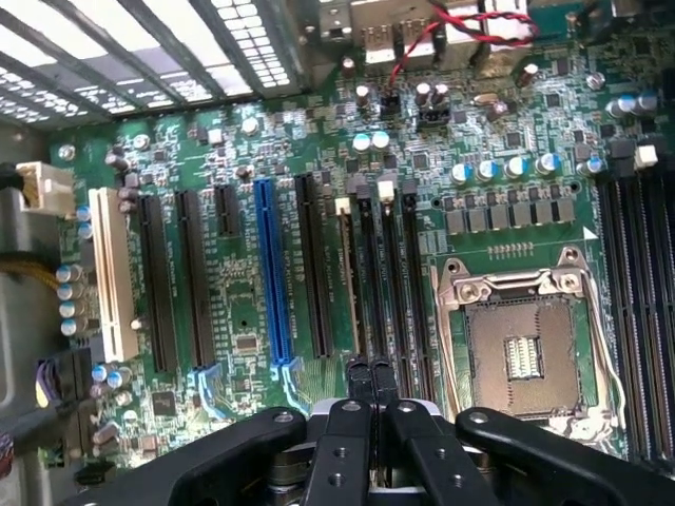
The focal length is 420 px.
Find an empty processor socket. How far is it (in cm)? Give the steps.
Location: (522, 353)
Edges: (472, 364), (574, 354)
Span in pixels = sqrt((574 - 472)**2 + (364 - 354)**2) = 102 px
Real span ~ 4.8 cm
Distance from the camera = focal length * real span / span in pixels = 420 * 4.8 / 102 = 19.8 cm
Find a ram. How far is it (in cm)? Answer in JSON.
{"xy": [347, 286], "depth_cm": 20.6}
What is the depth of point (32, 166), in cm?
19.5
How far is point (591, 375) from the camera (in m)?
0.20
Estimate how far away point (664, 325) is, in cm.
19.1
